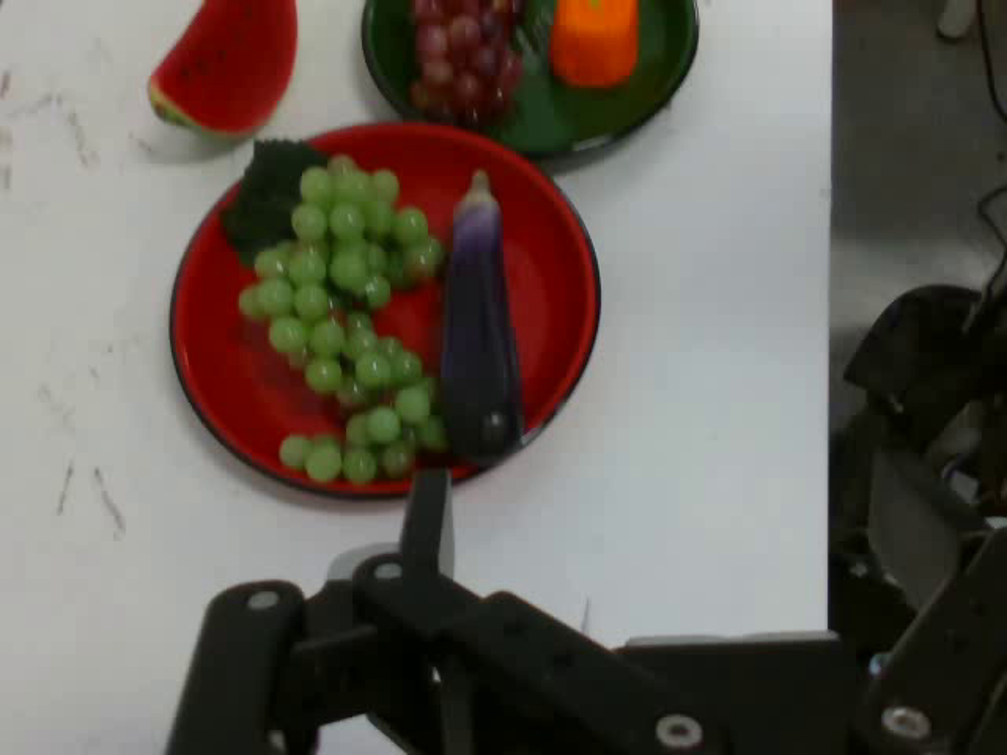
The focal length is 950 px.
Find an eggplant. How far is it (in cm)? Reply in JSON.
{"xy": [480, 373], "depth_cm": 48.7}
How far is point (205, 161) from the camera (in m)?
0.631
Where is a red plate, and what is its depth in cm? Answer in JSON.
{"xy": [243, 389], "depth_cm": 54.5}
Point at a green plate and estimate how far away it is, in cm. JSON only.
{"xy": [557, 118], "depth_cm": 63.2}
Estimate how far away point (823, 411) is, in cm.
54.1
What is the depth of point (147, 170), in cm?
62.8
